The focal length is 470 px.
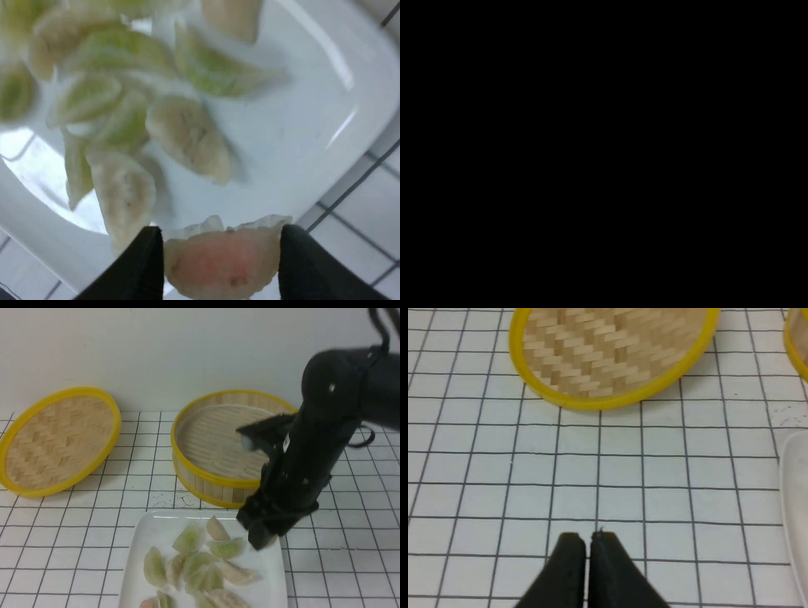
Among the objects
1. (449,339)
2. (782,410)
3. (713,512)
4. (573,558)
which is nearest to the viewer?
(573,558)

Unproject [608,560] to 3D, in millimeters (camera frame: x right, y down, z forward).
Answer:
(0, 22, 98)

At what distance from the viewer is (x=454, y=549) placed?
456mm

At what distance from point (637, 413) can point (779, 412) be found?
0.530 feet

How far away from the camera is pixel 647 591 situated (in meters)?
0.088

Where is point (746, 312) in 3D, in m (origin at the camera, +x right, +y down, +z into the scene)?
(0.188, -0.198, 0.648)

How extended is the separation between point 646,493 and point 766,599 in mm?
148

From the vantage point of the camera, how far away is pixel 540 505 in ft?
1.589

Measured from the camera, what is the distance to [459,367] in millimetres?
593

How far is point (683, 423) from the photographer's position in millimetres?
546

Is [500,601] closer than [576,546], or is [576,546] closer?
[576,546]

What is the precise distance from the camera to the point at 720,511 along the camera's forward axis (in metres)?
0.485

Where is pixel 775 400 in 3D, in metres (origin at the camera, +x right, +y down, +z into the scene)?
(0.196, -0.068, 0.564)

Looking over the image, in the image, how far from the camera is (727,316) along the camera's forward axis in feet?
2.110

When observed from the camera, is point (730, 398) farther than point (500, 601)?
Yes

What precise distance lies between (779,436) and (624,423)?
0.566 feet

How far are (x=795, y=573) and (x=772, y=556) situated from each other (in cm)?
3.4

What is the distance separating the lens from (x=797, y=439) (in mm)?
504

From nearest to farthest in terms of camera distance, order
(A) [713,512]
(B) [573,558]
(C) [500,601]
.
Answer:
(B) [573,558] → (C) [500,601] → (A) [713,512]

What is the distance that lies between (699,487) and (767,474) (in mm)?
75

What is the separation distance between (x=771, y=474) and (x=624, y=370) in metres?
0.200

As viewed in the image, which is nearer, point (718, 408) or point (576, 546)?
point (576, 546)

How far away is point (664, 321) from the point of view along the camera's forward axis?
1.882ft
